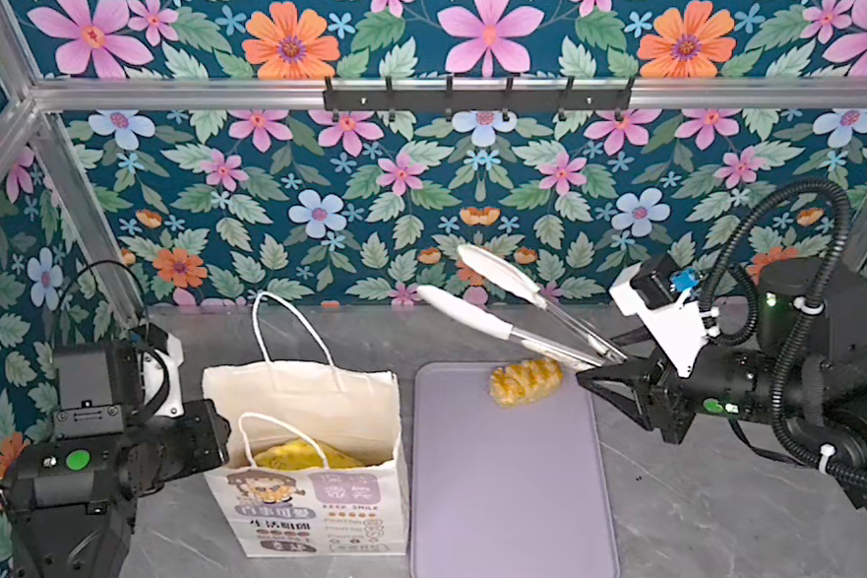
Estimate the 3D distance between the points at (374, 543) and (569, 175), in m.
0.60
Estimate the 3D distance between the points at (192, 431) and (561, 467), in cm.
54.1
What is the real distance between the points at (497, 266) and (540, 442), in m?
0.43
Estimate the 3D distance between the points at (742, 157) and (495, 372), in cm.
47.6
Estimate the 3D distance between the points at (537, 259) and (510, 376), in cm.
22.4
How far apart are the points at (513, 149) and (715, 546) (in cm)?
61.8
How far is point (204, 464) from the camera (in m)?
0.67
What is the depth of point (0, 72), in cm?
91.4
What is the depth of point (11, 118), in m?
0.91
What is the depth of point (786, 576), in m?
0.94
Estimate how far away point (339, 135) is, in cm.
101.4
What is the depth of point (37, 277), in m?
1.02
